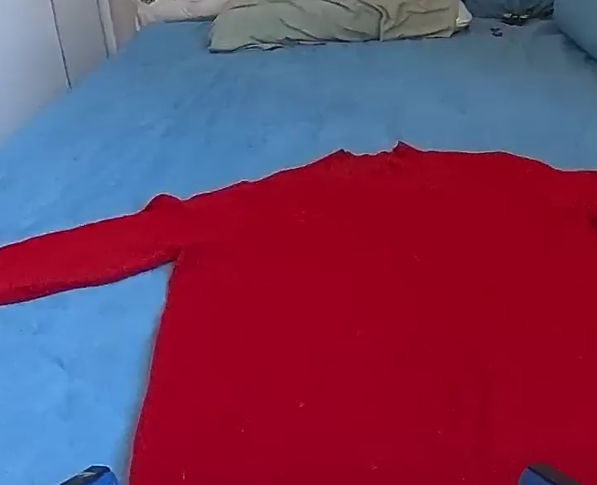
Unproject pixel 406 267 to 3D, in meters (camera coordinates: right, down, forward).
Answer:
(0.097, 0.022, 0.555)

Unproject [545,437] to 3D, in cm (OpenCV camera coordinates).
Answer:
(16.0, 12.3, 36.3)

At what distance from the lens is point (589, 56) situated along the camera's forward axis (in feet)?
4.027

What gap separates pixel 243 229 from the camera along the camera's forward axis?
25.31 inches

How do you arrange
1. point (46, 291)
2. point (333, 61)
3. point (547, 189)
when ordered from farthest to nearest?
point (333, 61) → point (547, 189) → point (46, 291)

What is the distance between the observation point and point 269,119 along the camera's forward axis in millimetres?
962

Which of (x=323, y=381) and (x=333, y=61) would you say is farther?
(x=333, y=61)

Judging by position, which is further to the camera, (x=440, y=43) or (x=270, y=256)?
(x=440, y=43)

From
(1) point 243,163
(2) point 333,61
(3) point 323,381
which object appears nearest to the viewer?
(3) point 323,381

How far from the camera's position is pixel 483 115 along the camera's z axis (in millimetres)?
909

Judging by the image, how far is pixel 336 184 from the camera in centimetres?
72.1

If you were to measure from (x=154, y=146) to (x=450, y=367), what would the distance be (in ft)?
2.103

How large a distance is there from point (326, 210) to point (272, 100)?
1.452 feet

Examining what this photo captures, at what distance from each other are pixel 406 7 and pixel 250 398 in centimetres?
126.0

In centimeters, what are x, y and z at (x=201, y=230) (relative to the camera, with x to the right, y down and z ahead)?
(-10.2, -1.4, 64.7)

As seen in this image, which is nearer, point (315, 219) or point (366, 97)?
point (315, 219)

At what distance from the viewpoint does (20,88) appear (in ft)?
4.678

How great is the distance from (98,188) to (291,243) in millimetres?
333

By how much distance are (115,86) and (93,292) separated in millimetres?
824

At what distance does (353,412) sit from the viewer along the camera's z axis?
0.401 meters

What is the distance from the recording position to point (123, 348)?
0.494 m

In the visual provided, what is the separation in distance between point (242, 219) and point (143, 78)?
776 mm

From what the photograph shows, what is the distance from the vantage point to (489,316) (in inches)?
18.74
